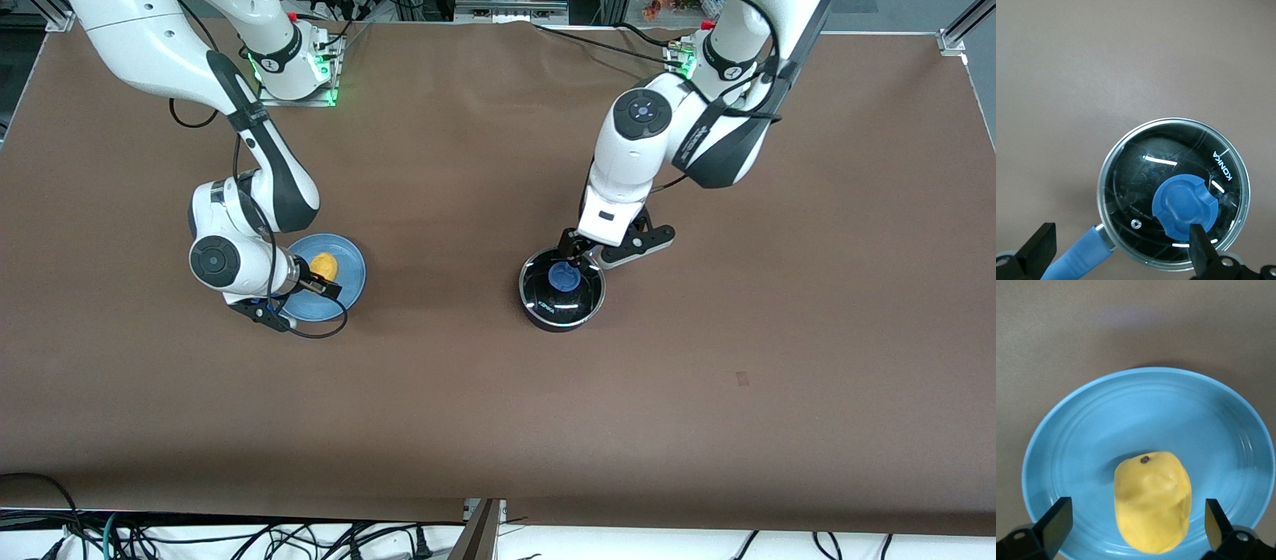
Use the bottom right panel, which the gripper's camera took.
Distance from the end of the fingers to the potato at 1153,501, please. Looks like 16mm.
